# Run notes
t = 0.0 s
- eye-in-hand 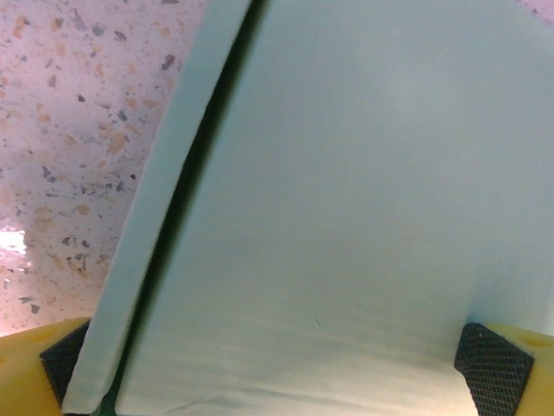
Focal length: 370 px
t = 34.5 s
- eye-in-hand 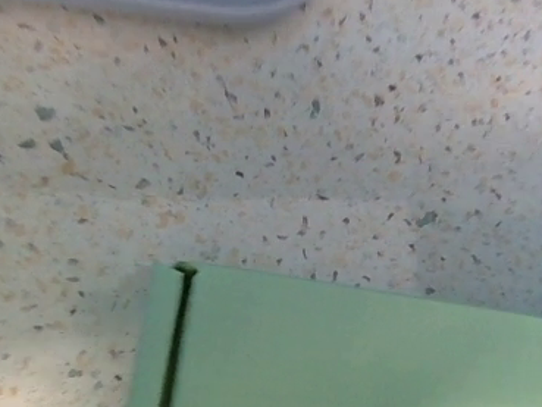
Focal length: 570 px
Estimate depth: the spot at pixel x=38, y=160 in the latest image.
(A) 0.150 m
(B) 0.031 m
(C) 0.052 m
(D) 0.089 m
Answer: A
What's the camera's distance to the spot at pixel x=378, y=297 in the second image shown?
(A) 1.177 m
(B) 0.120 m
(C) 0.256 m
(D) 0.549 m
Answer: B
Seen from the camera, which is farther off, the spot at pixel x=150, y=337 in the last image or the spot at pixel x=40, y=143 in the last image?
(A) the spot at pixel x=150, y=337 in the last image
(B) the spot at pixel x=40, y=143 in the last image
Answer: B
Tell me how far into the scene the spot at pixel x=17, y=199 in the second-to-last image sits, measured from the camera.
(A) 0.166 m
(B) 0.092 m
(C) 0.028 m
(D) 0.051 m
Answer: B
